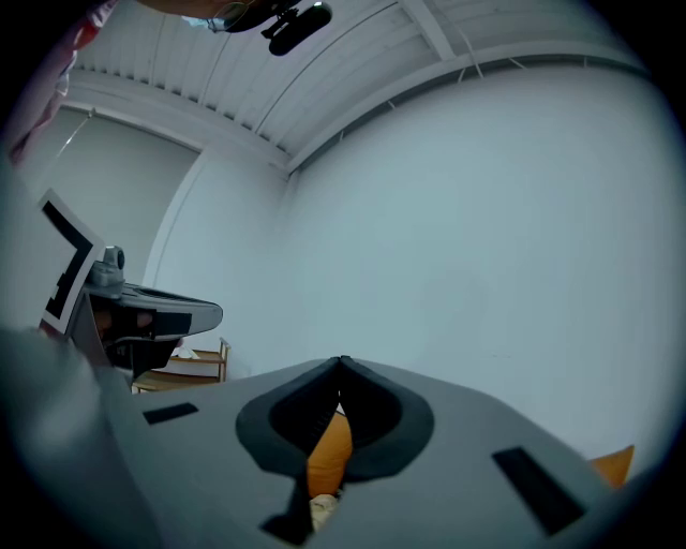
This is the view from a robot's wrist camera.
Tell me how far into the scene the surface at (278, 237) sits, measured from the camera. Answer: 145.6 cm.
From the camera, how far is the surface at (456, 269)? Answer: 49.5 cm.
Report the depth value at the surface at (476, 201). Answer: 48.5 cm.
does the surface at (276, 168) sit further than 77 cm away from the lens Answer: Yes.
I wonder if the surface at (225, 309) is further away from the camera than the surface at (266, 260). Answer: No.
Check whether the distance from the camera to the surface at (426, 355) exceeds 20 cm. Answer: Yes.
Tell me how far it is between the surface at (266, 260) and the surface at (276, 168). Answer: 104.5 cm.
